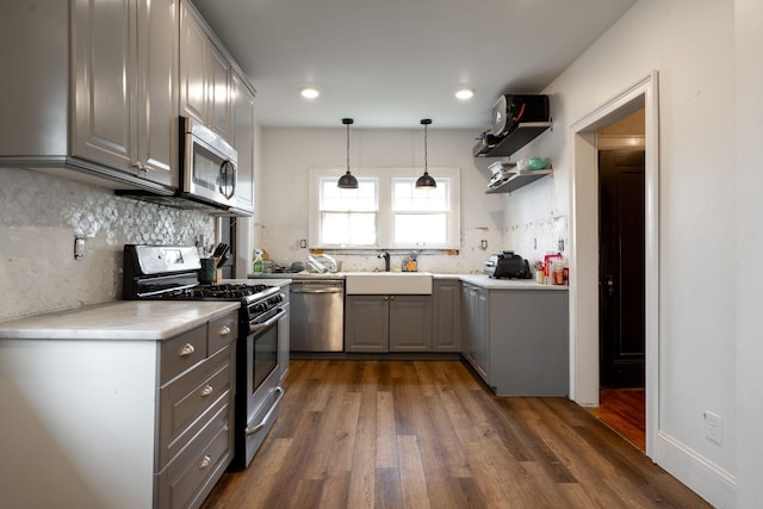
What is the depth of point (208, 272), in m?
2.922
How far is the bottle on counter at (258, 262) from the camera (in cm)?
434.4
